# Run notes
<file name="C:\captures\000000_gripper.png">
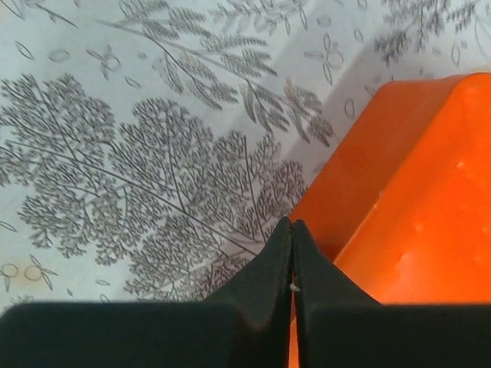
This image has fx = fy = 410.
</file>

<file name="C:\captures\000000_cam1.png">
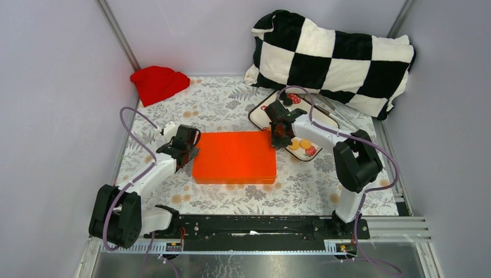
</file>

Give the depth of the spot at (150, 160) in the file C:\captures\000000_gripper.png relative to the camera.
18.8 cm
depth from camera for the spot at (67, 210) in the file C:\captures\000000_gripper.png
18.9 cm
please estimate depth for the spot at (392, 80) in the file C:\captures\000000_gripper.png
18.9 cm
